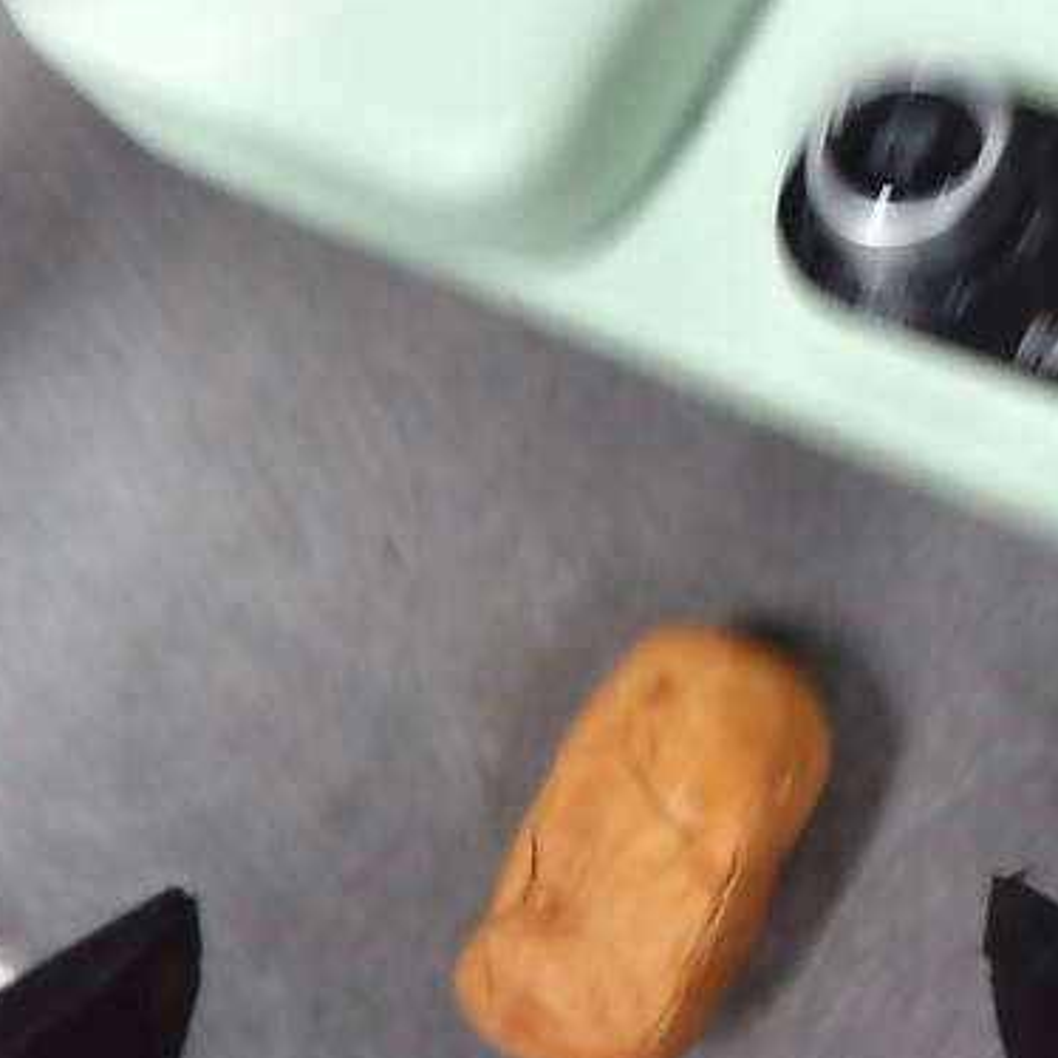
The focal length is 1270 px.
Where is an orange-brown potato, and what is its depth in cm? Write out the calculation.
Location: (629, 909)
Endpoints: (535, 802), (765, 910)
Size in pixels = √((765 − 535)² + (910 − 802)²) = 254 px
Actual size ≈ 4.9 cm
Depth = focal length × actual size ÷ size in pixels = 1270 × 4.9 ÷ 254 = 24.5 cm
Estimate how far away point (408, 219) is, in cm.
25.5
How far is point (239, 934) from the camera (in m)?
0.31
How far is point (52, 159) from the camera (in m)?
0.39
